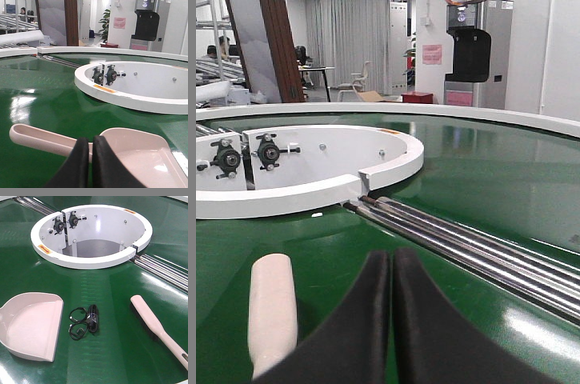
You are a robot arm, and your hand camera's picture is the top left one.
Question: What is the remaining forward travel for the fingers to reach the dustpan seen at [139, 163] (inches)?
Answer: 8.6 inches forward.

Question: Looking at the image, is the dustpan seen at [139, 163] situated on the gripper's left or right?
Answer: That's right.

